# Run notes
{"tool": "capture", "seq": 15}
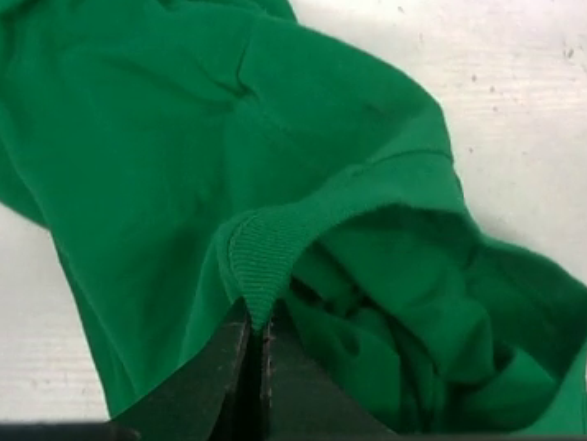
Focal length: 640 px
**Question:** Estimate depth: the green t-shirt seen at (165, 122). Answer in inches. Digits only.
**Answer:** 10.4

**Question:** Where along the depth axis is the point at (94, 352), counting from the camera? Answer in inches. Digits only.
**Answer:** 11.3

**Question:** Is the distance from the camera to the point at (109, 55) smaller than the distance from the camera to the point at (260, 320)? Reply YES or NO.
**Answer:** NO

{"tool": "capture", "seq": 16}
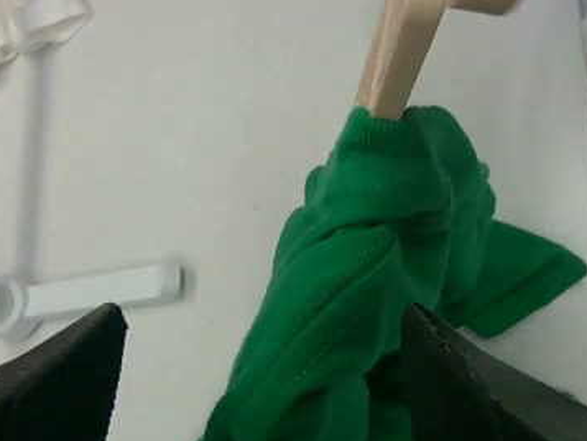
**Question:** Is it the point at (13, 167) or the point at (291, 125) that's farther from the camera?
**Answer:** point at (13, 167)

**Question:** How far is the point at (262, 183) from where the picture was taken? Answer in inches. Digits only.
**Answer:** 21.7

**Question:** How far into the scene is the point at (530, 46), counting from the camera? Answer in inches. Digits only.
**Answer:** 19.5

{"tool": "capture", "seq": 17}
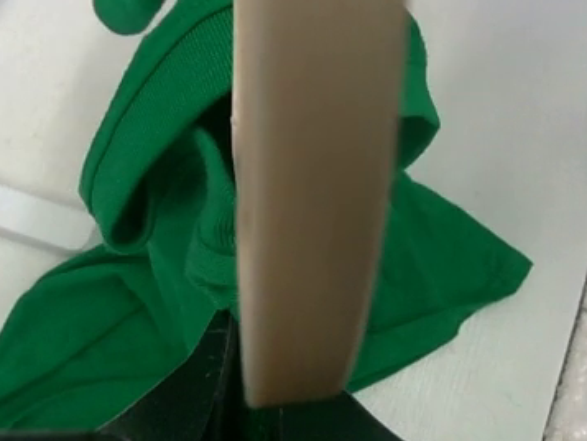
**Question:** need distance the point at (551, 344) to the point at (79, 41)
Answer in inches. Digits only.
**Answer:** 16.6

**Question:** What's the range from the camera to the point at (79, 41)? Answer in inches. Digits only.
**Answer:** 19.8

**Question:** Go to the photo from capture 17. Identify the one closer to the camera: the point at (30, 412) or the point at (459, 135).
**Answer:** point at (30, 412)

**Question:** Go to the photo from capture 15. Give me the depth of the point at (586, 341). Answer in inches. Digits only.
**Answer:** 10.7

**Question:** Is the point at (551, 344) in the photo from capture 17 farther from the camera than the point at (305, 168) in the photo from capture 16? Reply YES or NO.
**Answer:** NO

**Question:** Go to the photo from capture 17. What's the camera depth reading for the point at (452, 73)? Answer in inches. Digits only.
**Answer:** 20.2

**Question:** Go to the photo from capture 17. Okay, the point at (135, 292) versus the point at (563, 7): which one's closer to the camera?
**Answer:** point at (135, 292)

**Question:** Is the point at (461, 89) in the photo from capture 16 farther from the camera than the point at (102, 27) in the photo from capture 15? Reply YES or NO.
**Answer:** YES

